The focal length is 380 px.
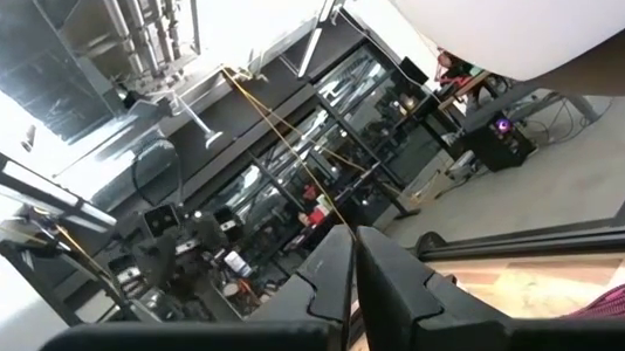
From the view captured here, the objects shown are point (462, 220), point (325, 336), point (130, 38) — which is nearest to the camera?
point (325, 336)

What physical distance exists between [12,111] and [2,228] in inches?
34.60

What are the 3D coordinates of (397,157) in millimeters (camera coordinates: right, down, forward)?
(1127, -240, 5039)

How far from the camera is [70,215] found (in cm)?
325.1

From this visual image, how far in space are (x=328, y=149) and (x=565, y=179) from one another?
2.74m

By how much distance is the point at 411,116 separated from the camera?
4.56m

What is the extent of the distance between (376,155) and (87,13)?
131.23 inches

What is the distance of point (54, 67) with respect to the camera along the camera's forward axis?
9.015 feet

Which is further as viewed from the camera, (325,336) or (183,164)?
(183,164)

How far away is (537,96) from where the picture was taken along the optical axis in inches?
135.30

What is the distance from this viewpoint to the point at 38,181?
2.77 metres

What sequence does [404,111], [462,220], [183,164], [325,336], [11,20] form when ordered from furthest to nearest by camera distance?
[404,111], [183,164], [462,220], [11,20], [325,336]

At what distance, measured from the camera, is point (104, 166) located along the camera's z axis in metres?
3.84

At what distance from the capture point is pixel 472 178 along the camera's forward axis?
4.15 metres

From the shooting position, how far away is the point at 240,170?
14.729 feet

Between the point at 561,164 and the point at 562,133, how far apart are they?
51.8cm

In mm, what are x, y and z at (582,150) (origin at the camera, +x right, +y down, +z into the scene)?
(1958, -183, 2689)

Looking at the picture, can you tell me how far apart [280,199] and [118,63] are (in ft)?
7.13

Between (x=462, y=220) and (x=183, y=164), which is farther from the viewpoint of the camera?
(x=183, y=164)

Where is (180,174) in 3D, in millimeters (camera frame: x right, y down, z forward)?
(-1472, -6, 4324)

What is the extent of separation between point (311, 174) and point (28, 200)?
2.79 meters

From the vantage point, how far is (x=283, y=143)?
4672mm
